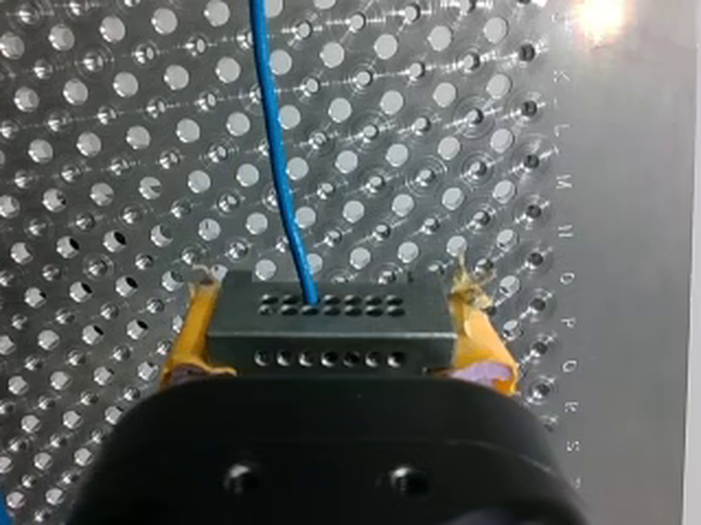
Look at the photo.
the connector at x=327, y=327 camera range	11.9 cm
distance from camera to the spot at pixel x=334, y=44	24.7 cm
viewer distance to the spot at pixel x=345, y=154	25.9 cm
